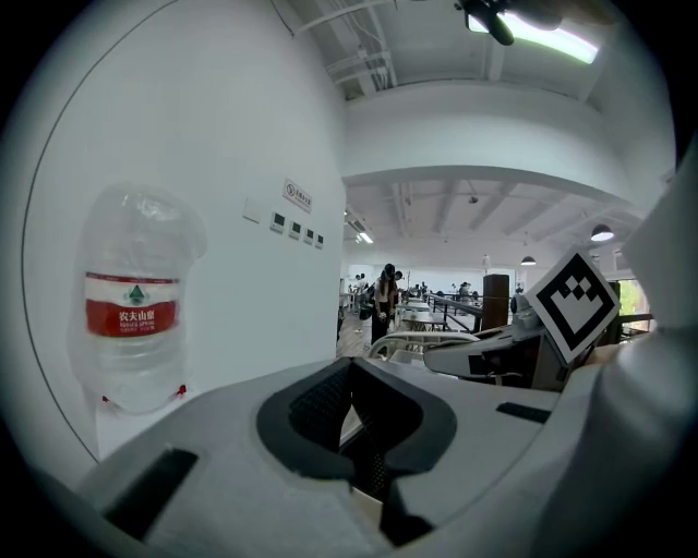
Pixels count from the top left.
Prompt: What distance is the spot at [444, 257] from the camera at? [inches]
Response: 163.7in

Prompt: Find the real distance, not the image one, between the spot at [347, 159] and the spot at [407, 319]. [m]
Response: 2.165m

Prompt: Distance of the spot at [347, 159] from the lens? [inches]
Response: 55.7in

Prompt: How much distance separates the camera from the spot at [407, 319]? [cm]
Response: 229.7cm

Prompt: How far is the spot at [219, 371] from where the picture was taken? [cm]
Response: 48.7cm

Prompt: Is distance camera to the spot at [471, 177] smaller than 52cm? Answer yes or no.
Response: no

